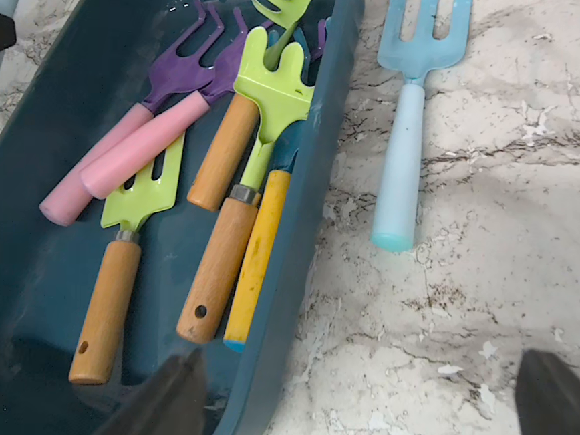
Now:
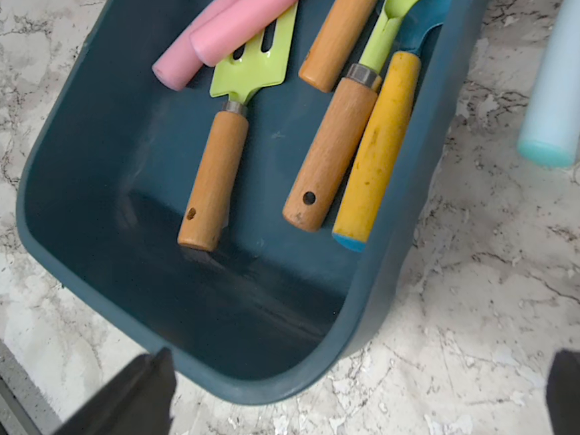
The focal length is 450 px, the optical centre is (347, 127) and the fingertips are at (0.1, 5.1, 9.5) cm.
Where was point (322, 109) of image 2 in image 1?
[209, 228]
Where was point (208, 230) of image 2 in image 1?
[101, 361]
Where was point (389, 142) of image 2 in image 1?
[268, 249]
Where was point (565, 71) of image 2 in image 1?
[399, 174]
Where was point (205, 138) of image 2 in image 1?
[97, 269]
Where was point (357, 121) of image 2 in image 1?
[241, 235]
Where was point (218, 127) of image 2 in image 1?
[110, 257]
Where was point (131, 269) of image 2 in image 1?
[17, 419]
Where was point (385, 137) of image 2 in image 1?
[265, 245]
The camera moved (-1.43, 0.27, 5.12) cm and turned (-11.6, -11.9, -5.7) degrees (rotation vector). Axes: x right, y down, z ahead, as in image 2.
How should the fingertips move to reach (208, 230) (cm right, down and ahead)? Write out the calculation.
Same point in image 1: (101, 361)
Lens distortion: small
With the camera's turn undone = (101, 361) rotated by (11.6, 11.9, 5.7) degrees = (210, 224)
Shift in y = 224 - 230 = -6 px, too small to triangulate
Estimated depth ≈ 25.7 cm
Right of the camera ≈ -8.0 cm
Down from the camera ≈ 5.5 cm
From the fingertips = (right, down, depth) - fingertips = (-8.0, 5.5, 25.7) - (0.1, 5.1, 9.5) = (-8.1, 0.4, 16.2) cm
Between the fingers? no
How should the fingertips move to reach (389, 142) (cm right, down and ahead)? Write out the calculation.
Same point in image 1: (268, 249)
Lens distortion: small
With the camera's turn undone = (268, 249) rotated by (11.6, 11.9, 5.7) degrees = (357, 150)
Shift in x = 357 - 389 = -32 px
Pixels from centre = 357 - 347 = 10 px
Depth = (focal length · move right - pixels from centre · move ahead) / shift = (450 · (-1.43) - 10 · 5.12) / (-32) = (-643.5 - 51.2) / (-32) = -694.7 / (-32) = 21.7 cm
Right of the camera = (x - centre x) · depth / focal length = (389 - 347) · 21.7 / 450 = 2.0 cm
Down from the camera = (y - centre y) · depth / focal length = (142 - 127) · 21.7 / 450 = 0.7 cm
From the fingertips = (right, down, depth) - fingertips = (2.0, 0.7, 21.7) - (0.1, 5.1, 9.5) = (1.9, -4.4, 12.2) cm
Between the fingers? no
